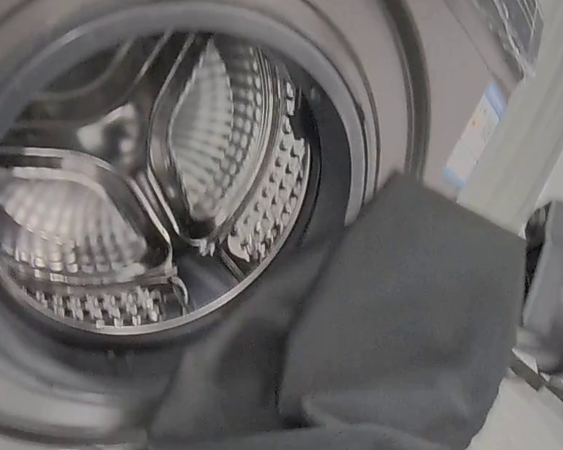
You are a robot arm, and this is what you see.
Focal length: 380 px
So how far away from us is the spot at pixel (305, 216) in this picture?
In camera coordinates, the spot at pixel (305, 216) has a depth of 38.6 cm.
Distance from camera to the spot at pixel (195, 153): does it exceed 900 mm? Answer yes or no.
no
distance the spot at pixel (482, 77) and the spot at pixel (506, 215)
The distance from the spot at pixel (482, 77) to the spot at pixel (506, 215) is 193.5 cm.
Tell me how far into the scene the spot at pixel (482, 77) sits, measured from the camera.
The range from the camera to the spot at pixel (482, 77) is 33.9 cm.
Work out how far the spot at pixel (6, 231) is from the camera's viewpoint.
The spot at pixel (6, 231) sits 41.4 cm from the camera.
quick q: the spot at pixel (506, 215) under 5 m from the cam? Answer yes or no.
yes
